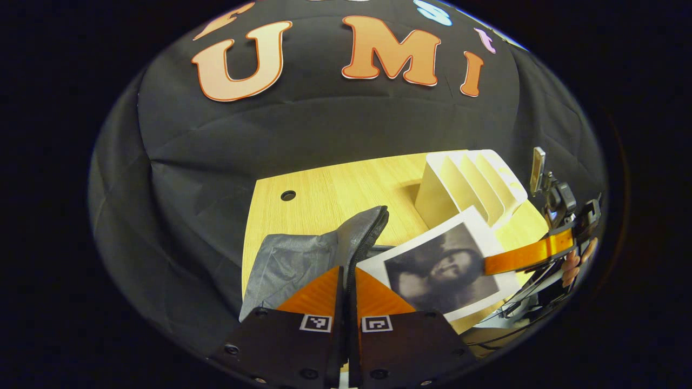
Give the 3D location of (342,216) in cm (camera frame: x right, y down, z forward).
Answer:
(-0.7, 6.3, 52.7)

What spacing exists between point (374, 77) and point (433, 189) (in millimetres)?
441

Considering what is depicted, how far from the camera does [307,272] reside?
1.126 ft

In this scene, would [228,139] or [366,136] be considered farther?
[366,136]

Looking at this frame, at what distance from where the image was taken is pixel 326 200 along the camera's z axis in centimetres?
57.9

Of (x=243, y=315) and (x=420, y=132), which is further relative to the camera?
(x=420, y=132)

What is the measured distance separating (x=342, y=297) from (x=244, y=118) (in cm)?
59.9

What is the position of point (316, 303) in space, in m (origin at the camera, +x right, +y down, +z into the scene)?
(-0.017, 0.070, 0.084)

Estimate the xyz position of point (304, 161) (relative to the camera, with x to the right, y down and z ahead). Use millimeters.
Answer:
(-160, -168, 664)

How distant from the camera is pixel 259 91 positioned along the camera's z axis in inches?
15.01

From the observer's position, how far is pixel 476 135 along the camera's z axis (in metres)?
0.750

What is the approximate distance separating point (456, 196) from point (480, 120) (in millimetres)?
698

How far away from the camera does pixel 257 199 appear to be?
1.970 feet

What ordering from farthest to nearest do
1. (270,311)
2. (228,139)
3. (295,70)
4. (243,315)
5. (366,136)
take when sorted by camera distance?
1. (366,136)
2. (228,139)
3. (295,70)
4. (243,315)
5. (270,311)

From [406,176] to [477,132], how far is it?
25.32 inches

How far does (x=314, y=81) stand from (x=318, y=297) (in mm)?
571

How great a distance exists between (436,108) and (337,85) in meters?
0.431

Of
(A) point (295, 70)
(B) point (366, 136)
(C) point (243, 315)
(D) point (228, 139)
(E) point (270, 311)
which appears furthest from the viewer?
(B) point (366, 136)

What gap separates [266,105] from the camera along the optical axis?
0.430 metres

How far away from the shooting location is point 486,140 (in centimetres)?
80.5

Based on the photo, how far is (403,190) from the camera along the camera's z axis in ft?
1.976

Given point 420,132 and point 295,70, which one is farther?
point 420,132

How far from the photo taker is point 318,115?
0.512 metres
